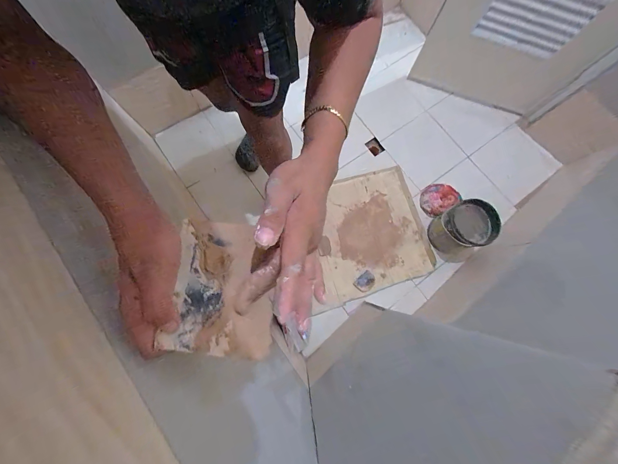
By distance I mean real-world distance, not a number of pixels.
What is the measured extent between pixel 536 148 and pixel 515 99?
356mm

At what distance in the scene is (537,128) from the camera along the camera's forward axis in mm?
1330

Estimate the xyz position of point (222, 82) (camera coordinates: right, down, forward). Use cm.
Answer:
(-18.9, -32.6, 57.3)

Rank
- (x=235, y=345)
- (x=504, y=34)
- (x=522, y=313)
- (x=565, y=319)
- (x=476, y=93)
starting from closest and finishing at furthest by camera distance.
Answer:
1. (x=235, y=345)
2. (x=565, y=319)
3. (x=522, y=313)
4. (x=504, y=34)
5. (x=476, y=93)

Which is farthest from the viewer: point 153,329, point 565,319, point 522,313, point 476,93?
point 476,93

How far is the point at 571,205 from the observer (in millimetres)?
1149

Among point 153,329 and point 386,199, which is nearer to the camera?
point 153,329

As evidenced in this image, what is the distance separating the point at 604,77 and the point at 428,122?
0.62m

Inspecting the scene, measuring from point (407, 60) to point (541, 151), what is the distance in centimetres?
79.2

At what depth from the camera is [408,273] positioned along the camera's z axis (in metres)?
1.11

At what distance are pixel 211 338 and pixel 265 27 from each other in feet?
1.62

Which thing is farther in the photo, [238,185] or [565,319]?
[238,185]

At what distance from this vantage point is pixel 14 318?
0.17 meters

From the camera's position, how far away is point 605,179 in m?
1.04

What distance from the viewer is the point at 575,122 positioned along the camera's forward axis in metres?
1.13

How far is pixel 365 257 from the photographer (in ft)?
3.64

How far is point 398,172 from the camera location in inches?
49.01

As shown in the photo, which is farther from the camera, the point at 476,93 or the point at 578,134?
the point at 476,93

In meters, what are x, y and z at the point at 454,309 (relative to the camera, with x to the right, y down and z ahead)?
(0.558, 0.297, 1.010)

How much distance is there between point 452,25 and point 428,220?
4.951 ft

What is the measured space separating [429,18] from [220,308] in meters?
1.58

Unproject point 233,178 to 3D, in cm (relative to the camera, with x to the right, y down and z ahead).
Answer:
(-35.5, -25.2, 123.6)

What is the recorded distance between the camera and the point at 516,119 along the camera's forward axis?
1344mm
